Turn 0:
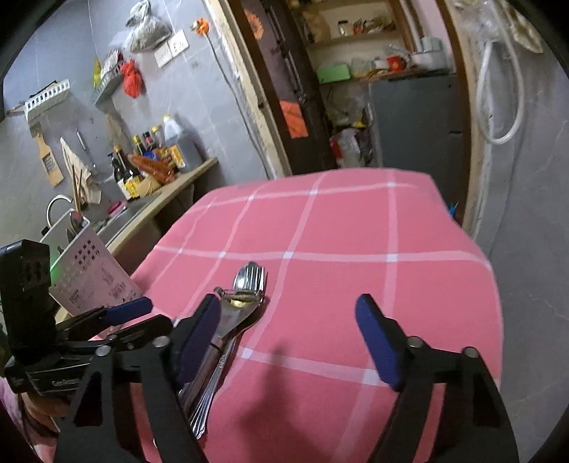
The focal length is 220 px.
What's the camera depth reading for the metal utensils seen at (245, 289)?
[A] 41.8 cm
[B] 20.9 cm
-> B
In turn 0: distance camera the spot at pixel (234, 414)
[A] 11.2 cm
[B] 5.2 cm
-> A
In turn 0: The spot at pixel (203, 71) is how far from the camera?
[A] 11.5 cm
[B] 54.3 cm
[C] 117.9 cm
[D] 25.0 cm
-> B
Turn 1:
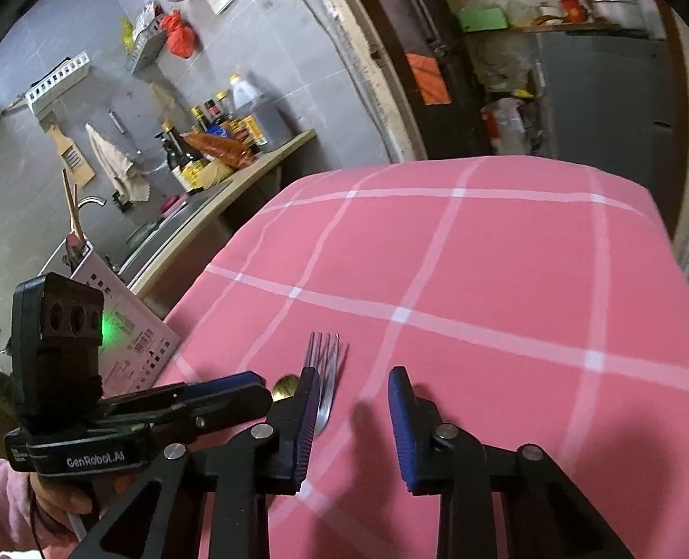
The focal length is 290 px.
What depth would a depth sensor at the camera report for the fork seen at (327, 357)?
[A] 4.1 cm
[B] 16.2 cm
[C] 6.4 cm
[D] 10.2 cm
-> B
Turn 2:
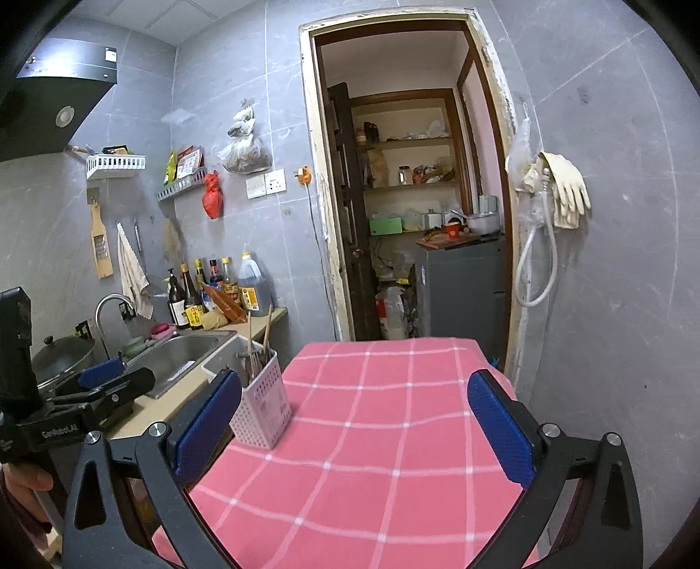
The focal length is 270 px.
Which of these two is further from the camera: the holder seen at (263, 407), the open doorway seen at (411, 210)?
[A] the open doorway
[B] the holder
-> A
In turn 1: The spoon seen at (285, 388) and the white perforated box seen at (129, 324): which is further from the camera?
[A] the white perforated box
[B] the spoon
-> A
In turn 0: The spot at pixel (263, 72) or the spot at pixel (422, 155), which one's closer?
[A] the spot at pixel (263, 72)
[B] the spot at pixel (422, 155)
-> A
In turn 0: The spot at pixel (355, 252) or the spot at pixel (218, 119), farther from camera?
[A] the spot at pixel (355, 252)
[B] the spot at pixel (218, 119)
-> B
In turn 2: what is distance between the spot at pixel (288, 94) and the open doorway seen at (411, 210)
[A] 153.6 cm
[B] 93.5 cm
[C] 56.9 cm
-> A
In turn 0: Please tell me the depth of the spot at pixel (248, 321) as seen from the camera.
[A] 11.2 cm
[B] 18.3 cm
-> B
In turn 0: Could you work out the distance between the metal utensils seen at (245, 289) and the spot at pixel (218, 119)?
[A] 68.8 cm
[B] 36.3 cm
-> A
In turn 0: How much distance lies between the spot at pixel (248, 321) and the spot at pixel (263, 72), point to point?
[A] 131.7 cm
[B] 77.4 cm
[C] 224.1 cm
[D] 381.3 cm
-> B
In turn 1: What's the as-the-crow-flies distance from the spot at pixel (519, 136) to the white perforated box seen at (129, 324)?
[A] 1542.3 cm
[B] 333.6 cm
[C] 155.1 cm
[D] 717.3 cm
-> C
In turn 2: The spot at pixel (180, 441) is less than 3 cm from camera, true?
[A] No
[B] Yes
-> A
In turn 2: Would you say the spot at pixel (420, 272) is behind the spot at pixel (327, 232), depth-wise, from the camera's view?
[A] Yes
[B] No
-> A
